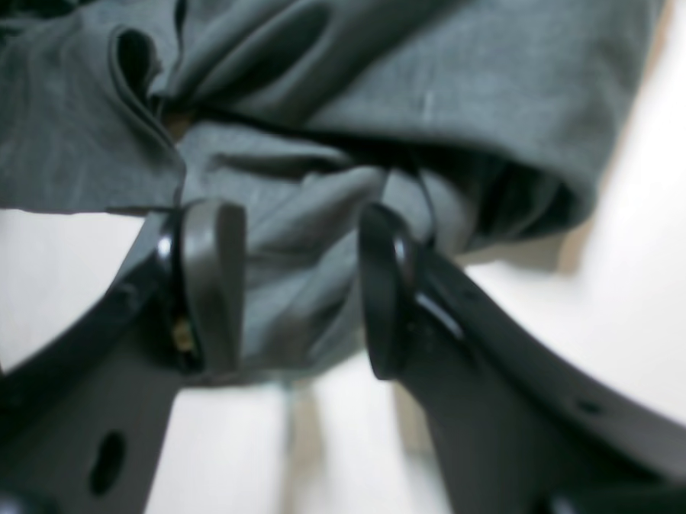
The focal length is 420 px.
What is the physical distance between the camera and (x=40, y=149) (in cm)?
28.8

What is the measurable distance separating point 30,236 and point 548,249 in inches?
12.78

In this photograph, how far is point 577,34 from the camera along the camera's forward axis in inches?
4.89

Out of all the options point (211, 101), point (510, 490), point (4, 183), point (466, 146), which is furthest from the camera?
point (4, 183)

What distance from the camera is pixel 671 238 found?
0.129 metres

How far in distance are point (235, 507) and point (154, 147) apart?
0.187 meters

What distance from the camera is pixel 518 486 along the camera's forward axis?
62mm

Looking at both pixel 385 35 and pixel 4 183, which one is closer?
pixel 385 35

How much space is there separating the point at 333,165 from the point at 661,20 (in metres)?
0.118

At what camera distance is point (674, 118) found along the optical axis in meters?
0.137

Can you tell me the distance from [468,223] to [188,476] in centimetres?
15.4

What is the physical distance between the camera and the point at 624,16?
4.98 inches

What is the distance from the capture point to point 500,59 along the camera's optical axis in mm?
132

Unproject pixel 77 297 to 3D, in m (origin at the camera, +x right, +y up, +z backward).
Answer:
(-0.167, -0.026, -0.246)

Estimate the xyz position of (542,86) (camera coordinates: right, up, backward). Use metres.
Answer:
(0.056, 0.048, -0.125)

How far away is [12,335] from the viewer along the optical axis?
26.5 cm

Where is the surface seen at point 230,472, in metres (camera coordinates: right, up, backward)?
(-0.046, -0.088, -0.165)

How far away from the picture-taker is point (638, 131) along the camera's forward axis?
0.459ft

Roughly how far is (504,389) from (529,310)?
8.4 centimetres

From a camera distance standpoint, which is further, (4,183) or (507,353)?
(4,183)

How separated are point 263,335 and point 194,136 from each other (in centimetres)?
12.3

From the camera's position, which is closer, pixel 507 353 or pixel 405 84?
pixel 507 353

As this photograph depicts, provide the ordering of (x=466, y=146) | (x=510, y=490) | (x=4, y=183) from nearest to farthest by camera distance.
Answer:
(x=510, y=490) < (x=466, y=146) < (x=4, y=183)
